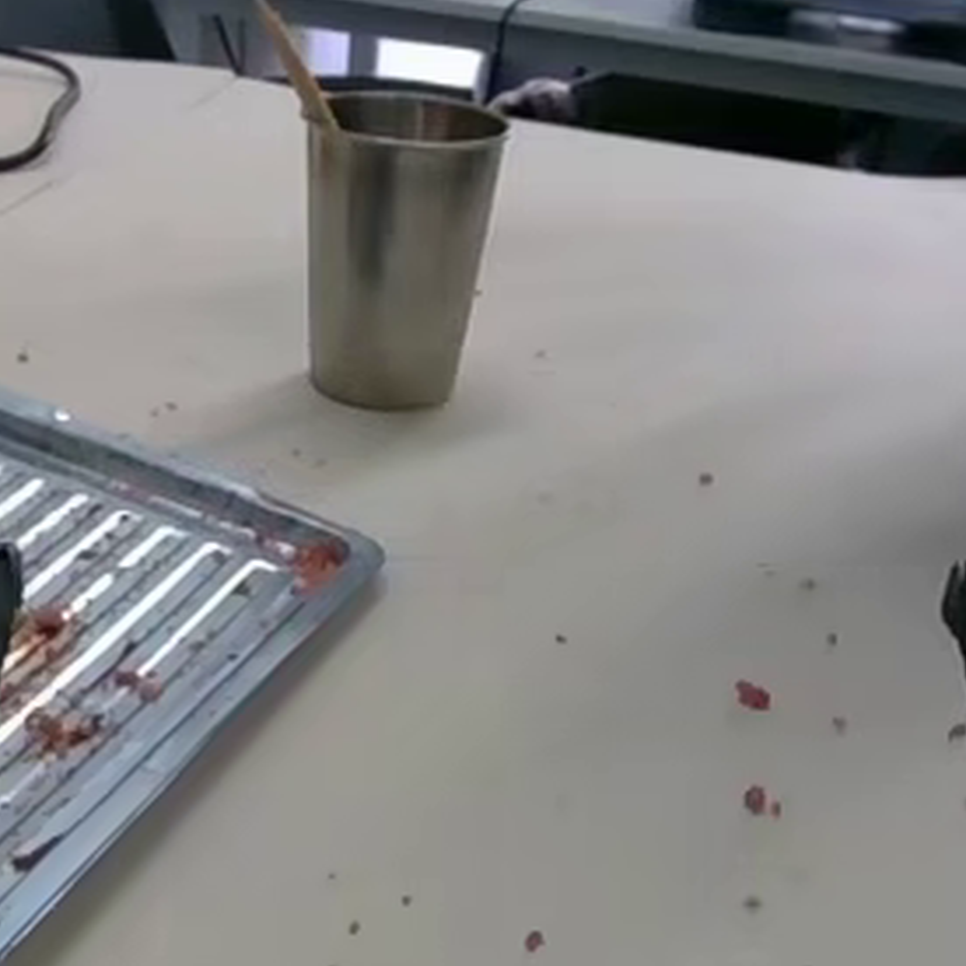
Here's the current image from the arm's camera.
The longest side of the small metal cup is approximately 3.9 inches.
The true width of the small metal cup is 2.1 inches.
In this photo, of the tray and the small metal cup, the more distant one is the small metal cup.
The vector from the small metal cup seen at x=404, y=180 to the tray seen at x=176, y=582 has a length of 5.8 inches.
